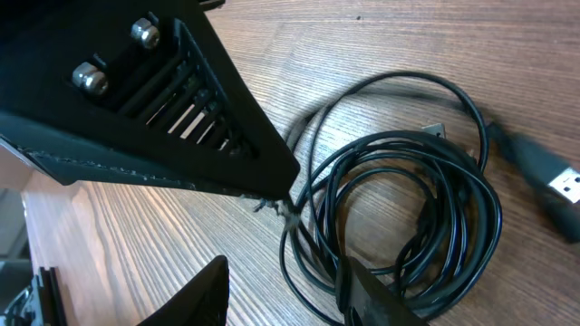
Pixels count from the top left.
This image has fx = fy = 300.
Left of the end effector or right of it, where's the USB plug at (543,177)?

Right

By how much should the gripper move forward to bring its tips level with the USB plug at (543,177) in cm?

5.5 centimetres

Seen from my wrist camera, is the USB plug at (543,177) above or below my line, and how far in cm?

0.6 centimetres up

